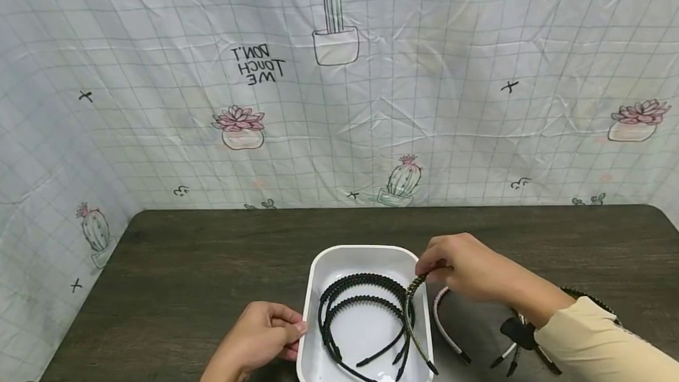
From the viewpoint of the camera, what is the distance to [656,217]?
2.227ft

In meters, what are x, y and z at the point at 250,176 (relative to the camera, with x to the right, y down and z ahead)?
(-0.156, -0.027, 0.684)

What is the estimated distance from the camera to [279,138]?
0.63 m

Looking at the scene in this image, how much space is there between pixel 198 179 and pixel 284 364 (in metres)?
0.38

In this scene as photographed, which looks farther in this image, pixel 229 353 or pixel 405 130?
pixel 405 130

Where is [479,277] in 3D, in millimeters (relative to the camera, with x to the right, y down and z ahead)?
(145, 99, 380)

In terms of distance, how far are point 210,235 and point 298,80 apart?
0.35 meters

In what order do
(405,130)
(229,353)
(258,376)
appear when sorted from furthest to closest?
(405,130) → (258,376) → (229,353)

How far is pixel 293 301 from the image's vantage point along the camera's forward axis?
22.35 inches

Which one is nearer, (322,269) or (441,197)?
(322,269)

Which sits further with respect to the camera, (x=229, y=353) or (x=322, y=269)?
(x=322, y=269)

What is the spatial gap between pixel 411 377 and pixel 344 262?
20.0 cm

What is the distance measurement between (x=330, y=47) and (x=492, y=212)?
1.434ft

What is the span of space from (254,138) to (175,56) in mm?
162

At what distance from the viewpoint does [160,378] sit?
49.6 centimetres

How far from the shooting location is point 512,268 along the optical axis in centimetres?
37.7

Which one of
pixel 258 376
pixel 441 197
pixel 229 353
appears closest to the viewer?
pixel 229 353

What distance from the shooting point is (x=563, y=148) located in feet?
2.04

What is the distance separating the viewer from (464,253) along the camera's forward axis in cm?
40.5

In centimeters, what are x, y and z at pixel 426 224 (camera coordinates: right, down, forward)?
(15.7, 6.7, 67.3)

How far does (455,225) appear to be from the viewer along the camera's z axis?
67.3 centimetres

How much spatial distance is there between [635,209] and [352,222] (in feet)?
1.77

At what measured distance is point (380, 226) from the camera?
26.44 inches
